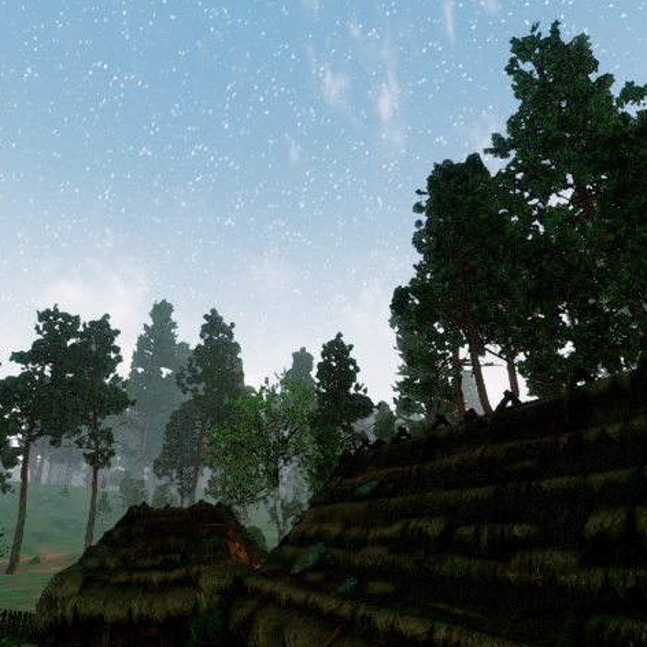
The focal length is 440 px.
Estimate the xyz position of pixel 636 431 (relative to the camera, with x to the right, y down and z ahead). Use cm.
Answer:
(453, 159, 650)

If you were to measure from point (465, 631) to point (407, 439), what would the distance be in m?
7.30

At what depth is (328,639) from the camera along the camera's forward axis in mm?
7357

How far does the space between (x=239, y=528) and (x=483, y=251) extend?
2899 cm

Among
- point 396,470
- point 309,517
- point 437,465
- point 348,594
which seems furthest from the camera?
point 309,517

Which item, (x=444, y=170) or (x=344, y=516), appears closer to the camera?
(x=344, y=516)

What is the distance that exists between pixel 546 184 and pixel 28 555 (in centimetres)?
8524

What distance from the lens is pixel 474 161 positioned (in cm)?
4349

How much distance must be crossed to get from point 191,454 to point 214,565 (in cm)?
6556

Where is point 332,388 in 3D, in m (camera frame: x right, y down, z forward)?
(0.99, 8.00, 52.22)

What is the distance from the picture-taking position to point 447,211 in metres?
41.7

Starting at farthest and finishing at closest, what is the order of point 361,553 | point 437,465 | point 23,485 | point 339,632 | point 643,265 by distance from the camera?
point 23,485 → point 643,265 → point 437,465 → point 361,553 → point 339,632

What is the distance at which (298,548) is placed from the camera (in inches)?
463

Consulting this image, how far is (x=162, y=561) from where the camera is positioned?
13.5 m

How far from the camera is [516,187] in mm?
48846

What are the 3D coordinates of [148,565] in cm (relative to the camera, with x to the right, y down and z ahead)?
(-563, 781, 1328)

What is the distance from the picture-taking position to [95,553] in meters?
14.0

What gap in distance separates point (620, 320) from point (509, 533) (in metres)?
29.8

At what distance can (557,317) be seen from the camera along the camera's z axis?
32171 mm

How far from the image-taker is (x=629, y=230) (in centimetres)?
2993

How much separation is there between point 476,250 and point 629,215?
1020 centimetres

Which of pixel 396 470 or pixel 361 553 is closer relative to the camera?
pixel 361 553

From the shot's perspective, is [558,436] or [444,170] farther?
[444,170]
